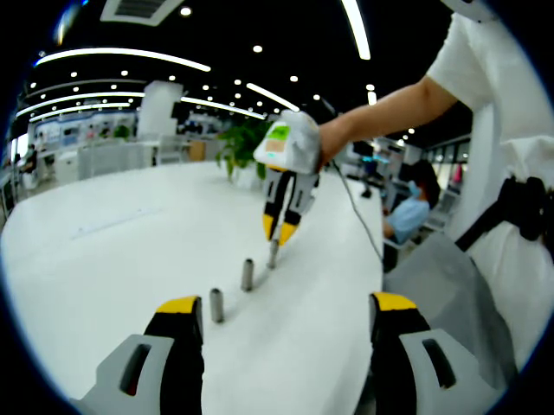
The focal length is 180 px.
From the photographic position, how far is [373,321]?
0.262 feet

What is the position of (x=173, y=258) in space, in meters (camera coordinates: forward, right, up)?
(0.287, -0.200, -0.084)

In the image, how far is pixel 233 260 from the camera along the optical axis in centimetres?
32.6

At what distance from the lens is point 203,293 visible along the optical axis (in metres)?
0.24

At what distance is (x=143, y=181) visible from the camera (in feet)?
2.04

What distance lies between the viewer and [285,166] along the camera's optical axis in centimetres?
21.5

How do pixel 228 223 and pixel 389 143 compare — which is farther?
pixel 389 143

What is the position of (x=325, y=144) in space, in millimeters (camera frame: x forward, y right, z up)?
(258, 65, 101)

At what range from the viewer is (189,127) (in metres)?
4.67

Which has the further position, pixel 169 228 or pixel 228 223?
pixel 228 223

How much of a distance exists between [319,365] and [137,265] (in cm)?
31.9

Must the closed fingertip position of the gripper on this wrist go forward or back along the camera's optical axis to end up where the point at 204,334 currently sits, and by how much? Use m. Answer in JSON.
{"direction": "forward", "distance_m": 0.059}

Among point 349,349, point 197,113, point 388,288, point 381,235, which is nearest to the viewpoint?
point 349,349

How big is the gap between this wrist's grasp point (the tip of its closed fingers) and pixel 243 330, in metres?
0.13

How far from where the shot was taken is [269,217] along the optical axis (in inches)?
11.95

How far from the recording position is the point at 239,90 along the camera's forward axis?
474.9 centimetres

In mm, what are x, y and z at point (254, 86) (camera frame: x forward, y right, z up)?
(4270, -807, 3554)

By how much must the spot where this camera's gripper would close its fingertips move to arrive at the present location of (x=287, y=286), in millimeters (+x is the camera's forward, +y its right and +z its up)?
(176, 5, -67)

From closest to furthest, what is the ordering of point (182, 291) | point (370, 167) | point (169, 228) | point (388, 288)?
point (182, 291), point (388, 288), point (169, 228), point (370, 167)

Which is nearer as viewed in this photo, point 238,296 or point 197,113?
point 238,296

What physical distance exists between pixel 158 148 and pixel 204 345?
121.44 inches

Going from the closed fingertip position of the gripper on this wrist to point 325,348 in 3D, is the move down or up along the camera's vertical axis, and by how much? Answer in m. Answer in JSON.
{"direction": "down", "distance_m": 0.118}

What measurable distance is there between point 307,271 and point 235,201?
369 millimetres

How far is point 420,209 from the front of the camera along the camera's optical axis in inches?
33.00

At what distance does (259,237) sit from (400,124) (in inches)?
14.94

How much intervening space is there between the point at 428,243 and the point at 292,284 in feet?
0.93

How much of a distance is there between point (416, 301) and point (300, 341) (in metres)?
0.21
